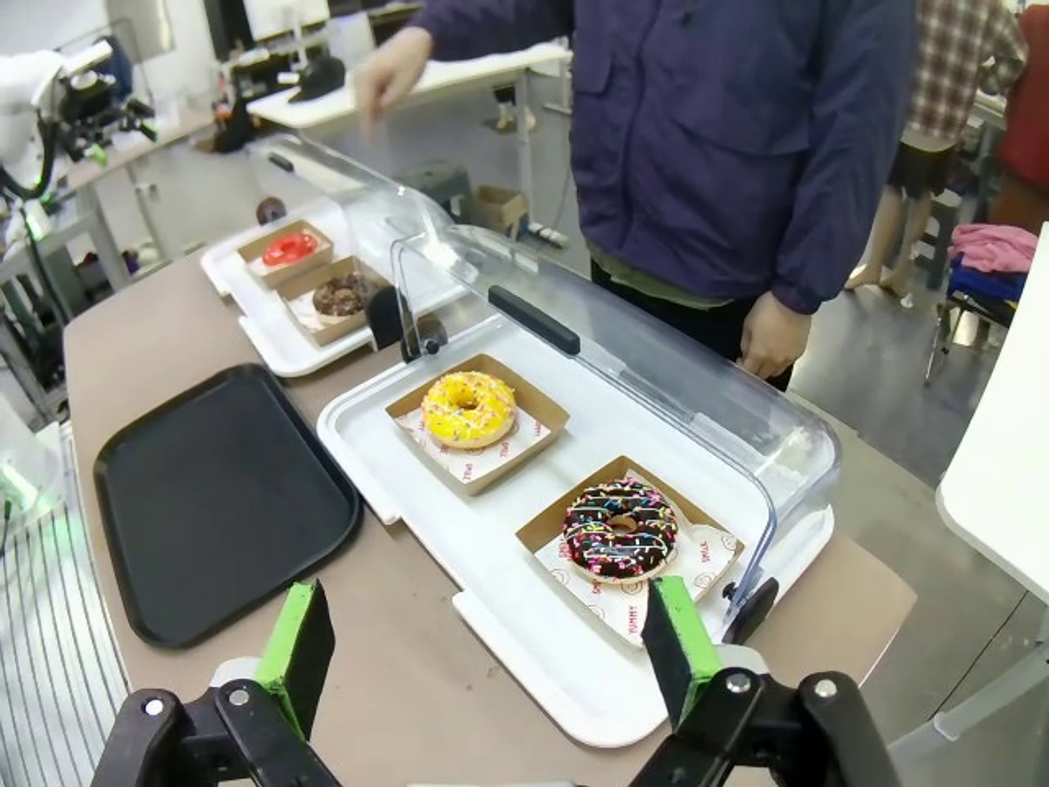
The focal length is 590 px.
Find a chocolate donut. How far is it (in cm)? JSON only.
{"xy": [620, 528], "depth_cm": 46.6}
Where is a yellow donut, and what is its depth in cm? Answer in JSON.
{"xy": [467, 409], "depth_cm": 60.1}
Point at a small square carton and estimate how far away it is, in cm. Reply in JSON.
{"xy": [271, 274], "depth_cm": 82.8}
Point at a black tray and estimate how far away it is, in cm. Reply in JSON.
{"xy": [223, 499], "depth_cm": 56.1}
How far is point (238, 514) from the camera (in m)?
0.547
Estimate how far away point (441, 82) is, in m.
1.726
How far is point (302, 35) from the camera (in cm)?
329.3
